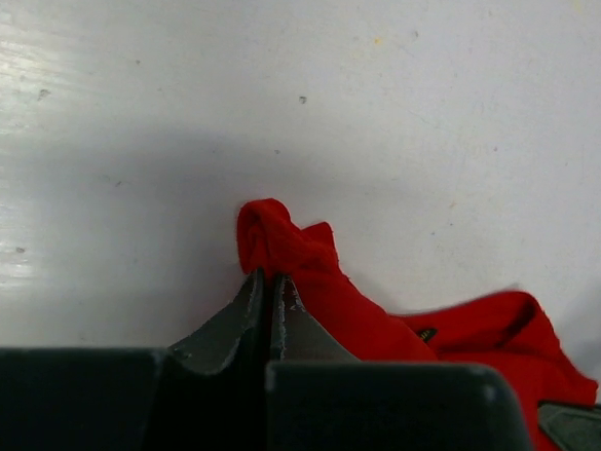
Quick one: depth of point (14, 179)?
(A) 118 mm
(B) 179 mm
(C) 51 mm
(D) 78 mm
A
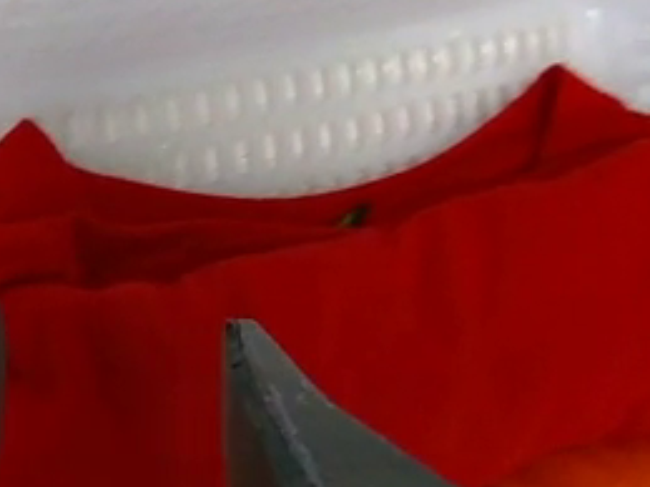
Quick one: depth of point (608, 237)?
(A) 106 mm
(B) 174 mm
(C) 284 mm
C
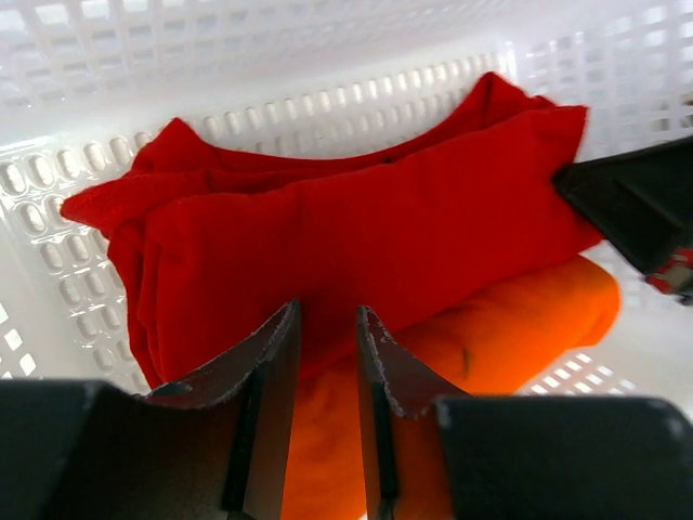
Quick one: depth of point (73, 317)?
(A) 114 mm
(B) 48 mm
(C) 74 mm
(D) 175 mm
D
